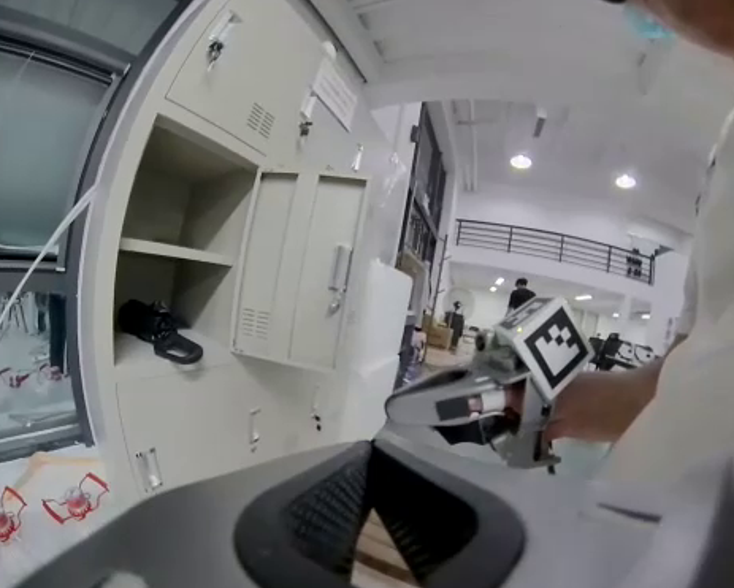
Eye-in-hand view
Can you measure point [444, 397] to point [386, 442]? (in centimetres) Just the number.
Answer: 11
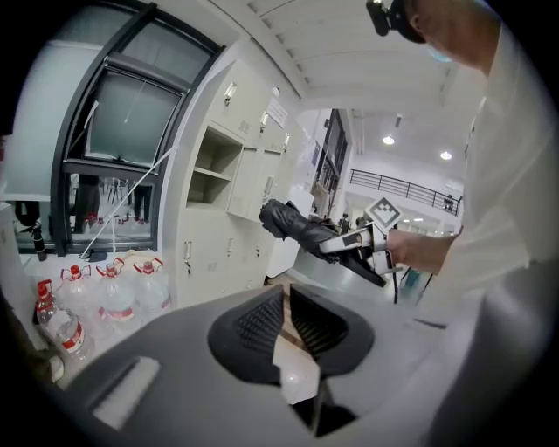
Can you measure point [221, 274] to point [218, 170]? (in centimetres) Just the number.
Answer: 75
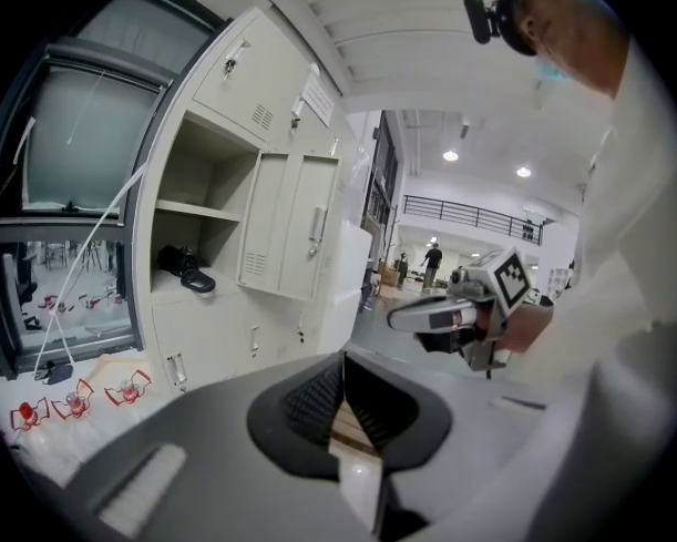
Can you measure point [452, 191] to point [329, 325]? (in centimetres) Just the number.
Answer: 683
